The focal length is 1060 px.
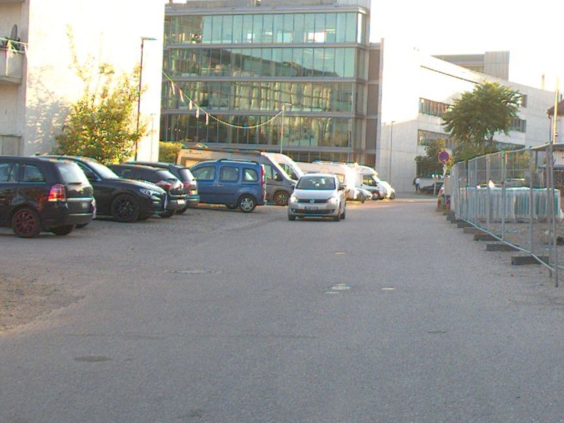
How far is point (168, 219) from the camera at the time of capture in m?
32.0

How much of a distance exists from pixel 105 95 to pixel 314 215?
460 inches

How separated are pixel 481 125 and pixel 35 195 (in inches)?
1324

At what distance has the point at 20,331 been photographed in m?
10.5

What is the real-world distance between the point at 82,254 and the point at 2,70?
65.0ft

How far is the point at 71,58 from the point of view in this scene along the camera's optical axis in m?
40.9

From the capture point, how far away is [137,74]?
4187 centimetres

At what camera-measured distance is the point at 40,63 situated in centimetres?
3916

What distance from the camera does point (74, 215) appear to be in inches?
909

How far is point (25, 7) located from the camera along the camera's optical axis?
38531 millimetres

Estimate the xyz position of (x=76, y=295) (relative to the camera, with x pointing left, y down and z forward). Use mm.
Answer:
(2468, 972, 13358)

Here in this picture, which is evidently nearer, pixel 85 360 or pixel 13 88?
pixel 85 360

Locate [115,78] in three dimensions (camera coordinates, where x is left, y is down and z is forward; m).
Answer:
(6.67, -5.13, 43.90)

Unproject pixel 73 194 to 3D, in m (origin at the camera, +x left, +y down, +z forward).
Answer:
(4.35, -0.34, 23.13)

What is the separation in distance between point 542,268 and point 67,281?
753 centimetres

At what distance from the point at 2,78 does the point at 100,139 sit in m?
4.16

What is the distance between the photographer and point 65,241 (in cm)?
2285

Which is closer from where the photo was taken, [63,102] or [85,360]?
[85,360]

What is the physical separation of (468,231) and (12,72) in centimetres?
1788

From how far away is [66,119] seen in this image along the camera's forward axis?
4084 cm
